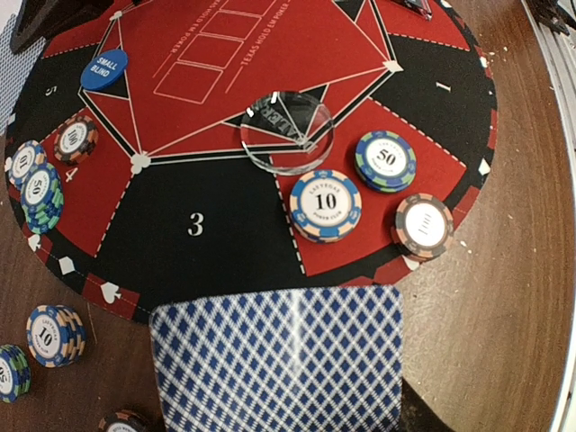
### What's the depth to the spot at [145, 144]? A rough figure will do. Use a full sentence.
The picture puts the spot at [145, 144] at a depth of 189 mm.

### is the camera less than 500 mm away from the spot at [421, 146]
yes

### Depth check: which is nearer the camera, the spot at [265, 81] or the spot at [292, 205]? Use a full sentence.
Measured from the camera, the closer of the spot at [265, 81] and the spot at [292, 205] is the spot at [292, 205].

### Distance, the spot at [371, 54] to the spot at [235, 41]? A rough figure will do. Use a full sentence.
The spot at [235, 41] lies at a distance from the spot at [371, 54] of about 113 mm.

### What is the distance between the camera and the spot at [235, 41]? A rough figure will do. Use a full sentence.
Along the camera's viewing axis, the spot at [235, 41] is 217 mm out.

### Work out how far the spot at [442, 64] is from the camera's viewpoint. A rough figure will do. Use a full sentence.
The depth at the spot at [442, 64] is 220 mm.

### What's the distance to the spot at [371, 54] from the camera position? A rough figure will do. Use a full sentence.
The camera sees the spot at [371, 54] at a depth of 218 mm.

